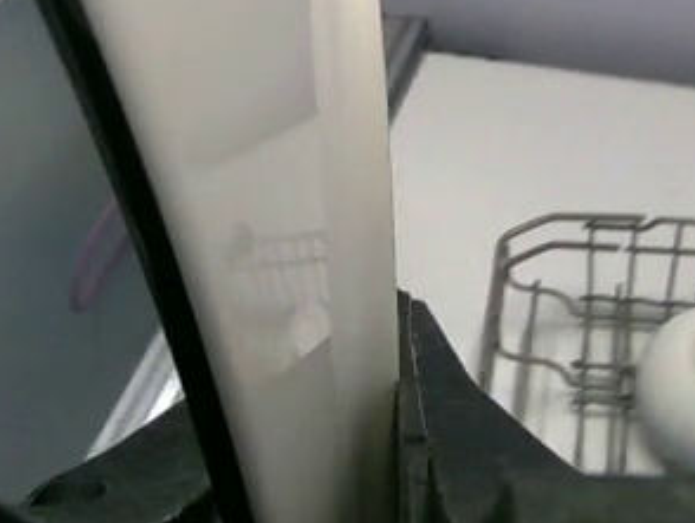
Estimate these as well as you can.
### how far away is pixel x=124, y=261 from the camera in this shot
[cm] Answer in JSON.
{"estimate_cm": 81.2}

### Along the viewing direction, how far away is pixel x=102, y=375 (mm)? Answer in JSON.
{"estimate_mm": 747}

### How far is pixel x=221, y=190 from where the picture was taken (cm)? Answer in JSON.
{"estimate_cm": 6.8}

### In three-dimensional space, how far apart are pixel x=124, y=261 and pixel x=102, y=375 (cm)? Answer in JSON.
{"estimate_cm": 11.0}

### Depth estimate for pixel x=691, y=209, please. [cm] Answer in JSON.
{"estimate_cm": 73.4}

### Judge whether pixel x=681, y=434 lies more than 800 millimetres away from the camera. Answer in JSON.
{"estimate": false}

